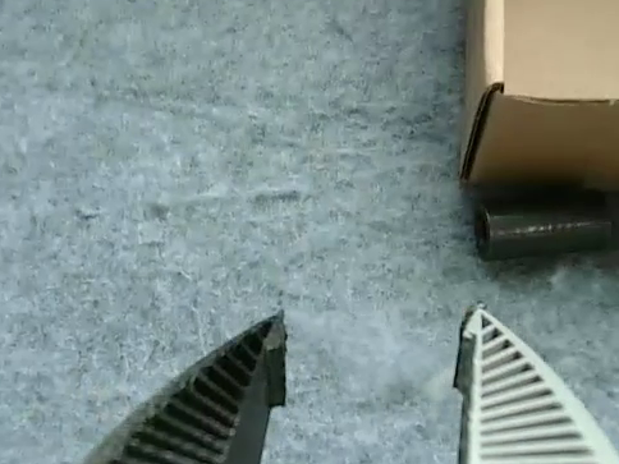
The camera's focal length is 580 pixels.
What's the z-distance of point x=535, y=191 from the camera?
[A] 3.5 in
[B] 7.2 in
[B]
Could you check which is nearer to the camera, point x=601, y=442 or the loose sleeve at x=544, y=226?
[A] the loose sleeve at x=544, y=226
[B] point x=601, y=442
[B]
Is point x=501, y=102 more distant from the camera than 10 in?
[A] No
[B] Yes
[A]
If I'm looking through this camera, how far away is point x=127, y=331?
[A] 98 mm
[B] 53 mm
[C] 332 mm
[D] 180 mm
[D]
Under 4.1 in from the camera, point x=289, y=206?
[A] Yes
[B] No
[B]
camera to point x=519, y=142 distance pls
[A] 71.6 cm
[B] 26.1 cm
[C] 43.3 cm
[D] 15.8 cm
[D]
